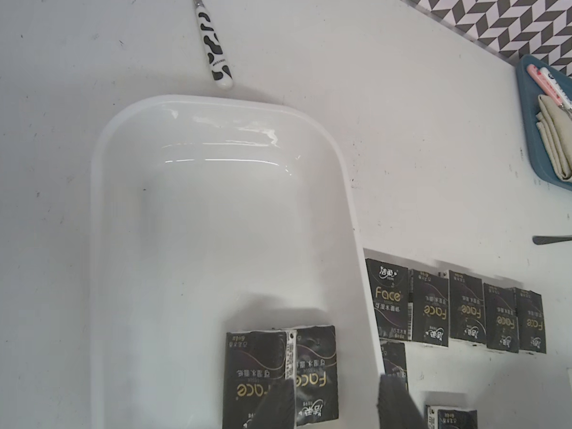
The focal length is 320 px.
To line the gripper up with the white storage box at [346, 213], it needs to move 29mm to the right.
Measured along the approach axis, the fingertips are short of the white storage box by 155mm.
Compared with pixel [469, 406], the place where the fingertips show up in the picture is higher.
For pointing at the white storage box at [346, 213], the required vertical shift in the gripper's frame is down.
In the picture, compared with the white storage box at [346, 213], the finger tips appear lower.
